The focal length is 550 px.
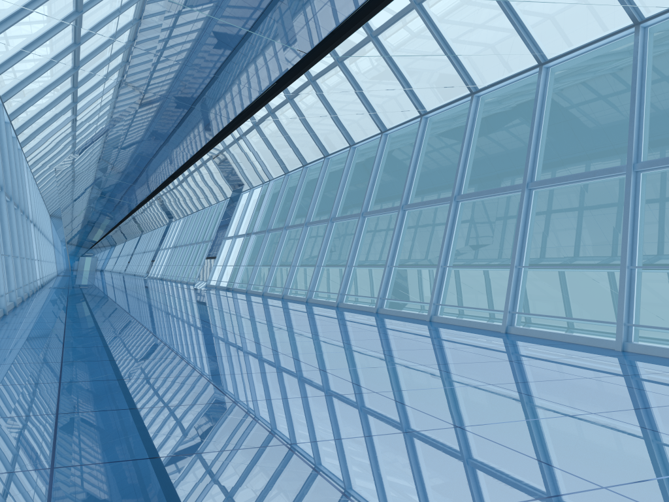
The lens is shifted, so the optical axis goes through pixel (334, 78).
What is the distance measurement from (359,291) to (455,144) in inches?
636

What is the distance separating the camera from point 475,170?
150 feet

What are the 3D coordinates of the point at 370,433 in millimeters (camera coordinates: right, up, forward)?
(185, -1843, 2872)

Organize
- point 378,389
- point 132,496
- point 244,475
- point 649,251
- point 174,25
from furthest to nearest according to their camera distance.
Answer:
point 649,251
point 174,25
point 378,389
point 244,475
point 132,496

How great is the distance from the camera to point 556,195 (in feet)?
160

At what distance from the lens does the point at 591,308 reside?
46.3 meters

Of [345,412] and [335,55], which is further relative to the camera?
[335,55]

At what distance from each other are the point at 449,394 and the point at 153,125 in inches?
393

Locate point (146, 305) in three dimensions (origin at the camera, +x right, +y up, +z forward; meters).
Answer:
(-4.10, -4.95, 12.07)

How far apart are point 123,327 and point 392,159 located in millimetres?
34890

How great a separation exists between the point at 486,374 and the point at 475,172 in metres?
42.4

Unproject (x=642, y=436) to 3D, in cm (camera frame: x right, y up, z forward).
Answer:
(164, -190, 294)

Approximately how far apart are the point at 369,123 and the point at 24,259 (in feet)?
31.8

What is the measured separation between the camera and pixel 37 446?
2541 mm

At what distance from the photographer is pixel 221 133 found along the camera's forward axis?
12512mm

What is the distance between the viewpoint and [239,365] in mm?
4839

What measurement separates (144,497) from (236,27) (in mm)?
5645

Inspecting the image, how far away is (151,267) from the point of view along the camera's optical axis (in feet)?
128

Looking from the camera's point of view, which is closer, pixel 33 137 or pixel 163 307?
pixel 163 307

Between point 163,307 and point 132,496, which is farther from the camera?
point 163,307

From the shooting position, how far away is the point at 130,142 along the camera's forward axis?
1447 centimetres

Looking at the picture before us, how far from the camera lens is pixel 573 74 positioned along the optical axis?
53.9m

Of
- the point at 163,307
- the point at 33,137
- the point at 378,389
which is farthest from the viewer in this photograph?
the point at 33,137
